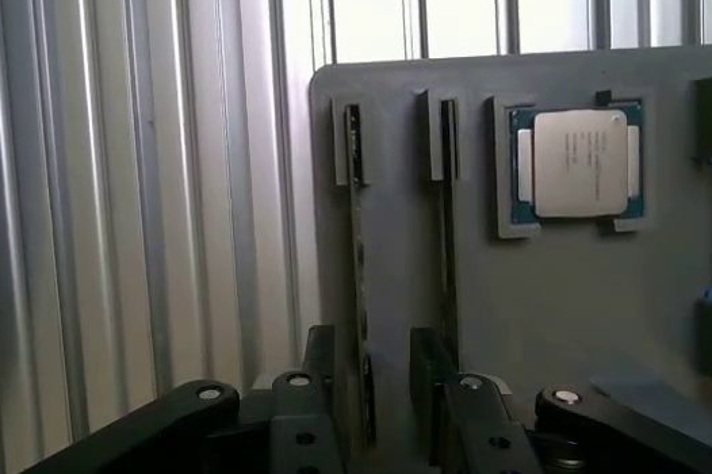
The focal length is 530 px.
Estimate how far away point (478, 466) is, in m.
0.077
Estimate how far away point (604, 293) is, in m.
0.229
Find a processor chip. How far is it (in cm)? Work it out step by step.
Pixel: (582, 180)
Edge pixels: (582, 110), (582, 217)
Size in pixels = 217 - 110 = 107 px
Real size: about 4.3 cm
Distance from the camera = focal length * real size / size in pixels = 530 * 4.3 / 107 = 21.3 cm
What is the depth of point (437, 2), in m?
0.230
